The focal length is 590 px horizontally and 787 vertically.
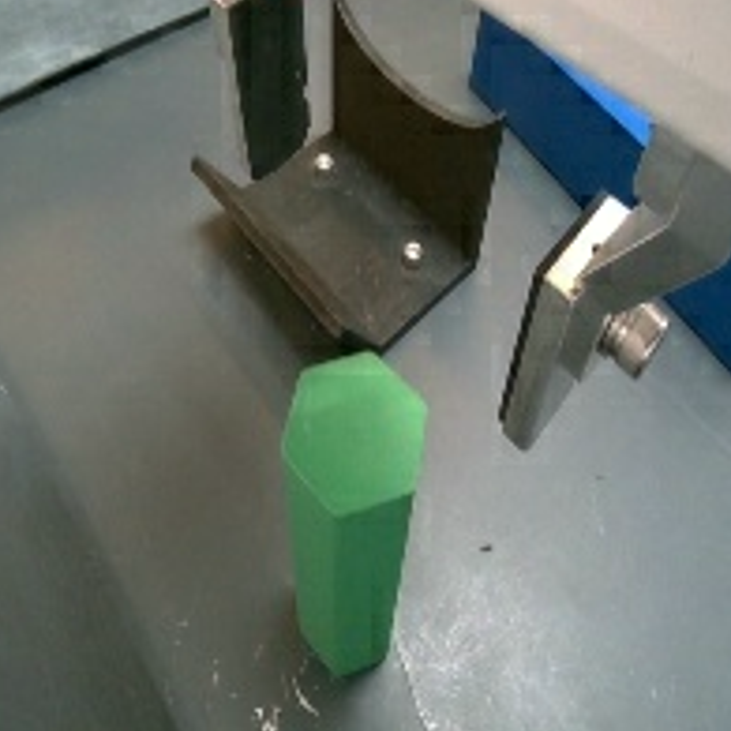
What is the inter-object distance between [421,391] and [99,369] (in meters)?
0.159

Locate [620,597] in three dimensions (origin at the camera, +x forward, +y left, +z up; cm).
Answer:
(24.2, -10.6, -7.3)

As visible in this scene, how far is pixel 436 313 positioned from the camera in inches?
12.34

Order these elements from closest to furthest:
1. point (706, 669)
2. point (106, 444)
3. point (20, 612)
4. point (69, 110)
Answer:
1. point (20, 612)
2. point (706, 669)
3. point (106, 444)
4. point (69, 110)

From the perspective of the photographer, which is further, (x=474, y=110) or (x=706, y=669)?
(x=474, y=110)

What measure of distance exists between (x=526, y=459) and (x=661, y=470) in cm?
6.3

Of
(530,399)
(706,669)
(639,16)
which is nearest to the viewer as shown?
(639,16)

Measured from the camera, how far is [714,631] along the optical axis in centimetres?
23.7

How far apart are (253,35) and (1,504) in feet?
0.545

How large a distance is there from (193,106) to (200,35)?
0.069 metres

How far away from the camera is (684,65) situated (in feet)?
0.203

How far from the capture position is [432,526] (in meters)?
0.254

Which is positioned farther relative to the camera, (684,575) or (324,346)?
(324,346)

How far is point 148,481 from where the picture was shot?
0.259 meters

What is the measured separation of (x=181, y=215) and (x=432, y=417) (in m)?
0.174

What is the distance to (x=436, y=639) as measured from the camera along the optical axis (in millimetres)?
231

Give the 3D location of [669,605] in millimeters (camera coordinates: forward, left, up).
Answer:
(241, -126, -75)

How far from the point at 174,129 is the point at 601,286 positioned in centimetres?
34.1

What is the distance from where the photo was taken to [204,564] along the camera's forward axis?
0.242 meters

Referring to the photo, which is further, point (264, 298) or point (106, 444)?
point (264, 298)

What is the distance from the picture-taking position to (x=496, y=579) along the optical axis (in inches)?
9.60

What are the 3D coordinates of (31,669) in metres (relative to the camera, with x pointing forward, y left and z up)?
(0.184, 0.107, -0.073)

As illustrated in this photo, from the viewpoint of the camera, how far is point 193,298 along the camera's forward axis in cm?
31.1
